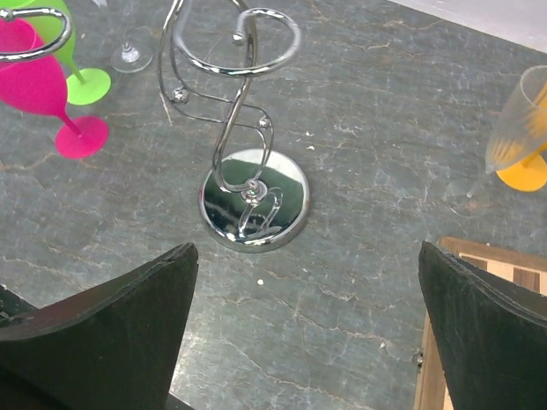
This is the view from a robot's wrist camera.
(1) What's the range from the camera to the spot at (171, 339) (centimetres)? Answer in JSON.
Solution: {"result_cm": 12.5}
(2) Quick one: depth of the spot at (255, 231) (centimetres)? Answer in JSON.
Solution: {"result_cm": 47.5}
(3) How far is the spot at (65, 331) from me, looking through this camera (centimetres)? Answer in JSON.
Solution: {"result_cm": 7.4}
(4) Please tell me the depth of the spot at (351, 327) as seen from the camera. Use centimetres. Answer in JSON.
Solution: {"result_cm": 42.6}
